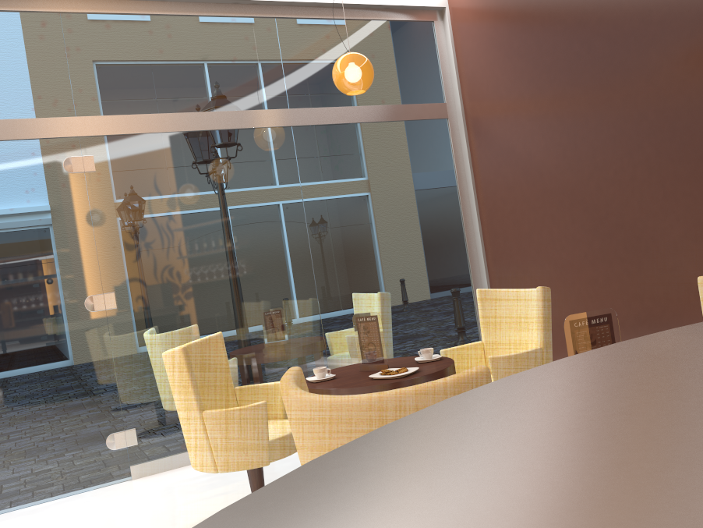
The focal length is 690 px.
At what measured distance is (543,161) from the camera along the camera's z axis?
548 centimetres

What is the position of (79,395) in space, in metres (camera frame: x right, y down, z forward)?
(-1.91, 0.93, 4.89)

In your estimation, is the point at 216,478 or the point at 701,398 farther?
the point at 216,478

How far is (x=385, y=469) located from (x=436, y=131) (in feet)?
19.2

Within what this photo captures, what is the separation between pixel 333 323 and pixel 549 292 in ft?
7.28

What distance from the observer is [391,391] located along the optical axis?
1620mm

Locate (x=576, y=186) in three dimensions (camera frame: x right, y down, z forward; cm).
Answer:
(170, -58, 519)

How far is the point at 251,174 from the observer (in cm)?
553

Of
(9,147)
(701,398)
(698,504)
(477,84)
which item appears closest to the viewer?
(698,504)

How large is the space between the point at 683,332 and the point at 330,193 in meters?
4.76

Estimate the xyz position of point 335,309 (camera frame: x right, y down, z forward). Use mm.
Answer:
(-133, 377, 5763)

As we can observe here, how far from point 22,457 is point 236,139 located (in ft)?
9.08

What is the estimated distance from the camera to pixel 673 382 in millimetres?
824

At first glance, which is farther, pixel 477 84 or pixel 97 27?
pixel 477 84

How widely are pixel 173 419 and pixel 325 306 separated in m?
1.49

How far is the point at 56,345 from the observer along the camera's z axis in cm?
485

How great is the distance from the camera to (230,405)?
410 centimetres

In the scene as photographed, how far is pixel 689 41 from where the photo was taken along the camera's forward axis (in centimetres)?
411

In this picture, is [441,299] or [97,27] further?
[441,299]

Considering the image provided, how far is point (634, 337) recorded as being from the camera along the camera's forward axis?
4.86 m

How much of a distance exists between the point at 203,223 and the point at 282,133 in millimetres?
999

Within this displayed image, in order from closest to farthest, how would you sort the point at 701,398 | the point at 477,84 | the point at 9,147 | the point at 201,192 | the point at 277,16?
the point at 701,398 < the point at 9,147 < the point at 201,192 < the point at 277,16 < the point at 477,84

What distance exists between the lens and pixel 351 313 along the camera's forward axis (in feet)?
19.1
